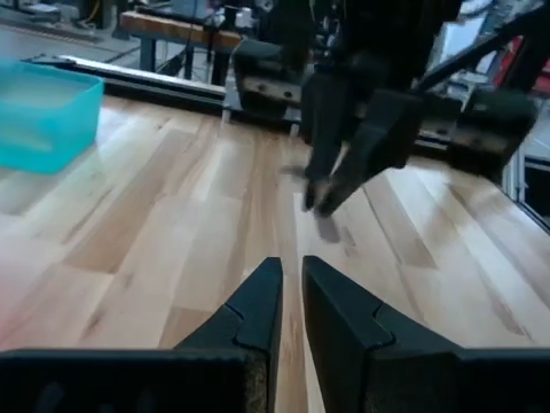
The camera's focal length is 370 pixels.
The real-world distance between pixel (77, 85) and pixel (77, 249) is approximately 236 mm.
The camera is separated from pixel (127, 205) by 326 mm.
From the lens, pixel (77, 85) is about 411 mm away.
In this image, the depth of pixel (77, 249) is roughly 265 mm.
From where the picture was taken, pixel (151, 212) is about 325 mm away.
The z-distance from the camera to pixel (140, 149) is 426 mm.
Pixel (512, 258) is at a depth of 393 mm.
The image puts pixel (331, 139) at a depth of 216 mm.
